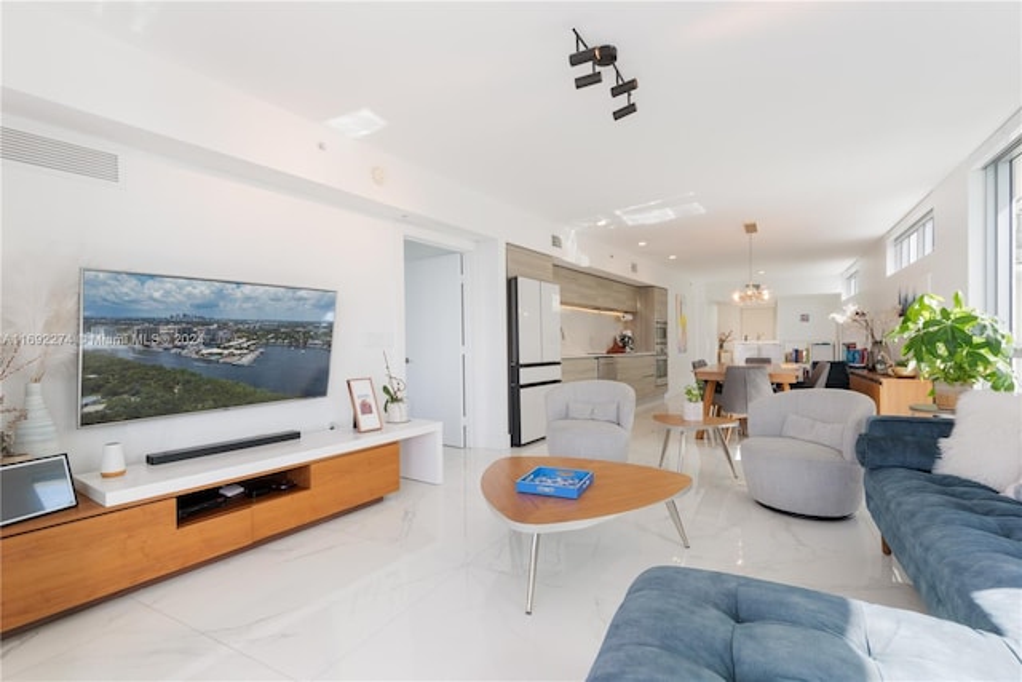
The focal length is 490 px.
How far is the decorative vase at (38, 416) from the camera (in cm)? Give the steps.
Endpoints: (37, 382), (37, 457)
Real size ≈ 35.7 cm
Apparent size = 457 - 382 = 75 px
Distance from the camera = focal length × real size / apparent size = 490 × 35.7 / 75 = 233.2 cm
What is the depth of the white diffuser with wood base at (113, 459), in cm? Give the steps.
Endpoints: (113, 442), (113, 477)
Real size ≈ 18.1 cm
Apparent size = 477 - 442 = 35 px
Distance from the camera = focal length × real size / apparent size = 490 × 18.1 / 35 = 253.4 cm
